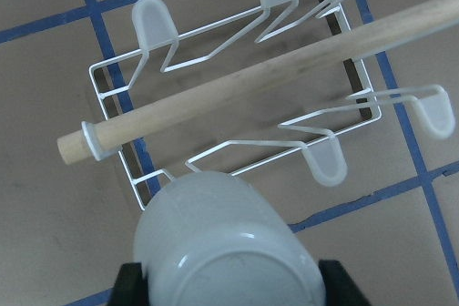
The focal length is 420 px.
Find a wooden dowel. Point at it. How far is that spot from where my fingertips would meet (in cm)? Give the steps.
Where the fingertips would meet: at (229, 285), depth ~ 16.0 cm
Wooden dowel: at (287, 78), depth ~ 20.6 cm
Ahead = object depth - fingertip depth = 20.6 - 16.0 = 4.6 cm
Right of the fingertips ~ 3.1 cm
Down from the fingertips ~ -8.4 cm
Distance = sqrt(ahead**2 + right**2 + down**2) = sqrt(4.6**2 + 3.1**2 + (-8.4)**2) = 10.1 cm
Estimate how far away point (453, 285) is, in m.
0.393
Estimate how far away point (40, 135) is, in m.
0.362
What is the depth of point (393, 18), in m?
0.210
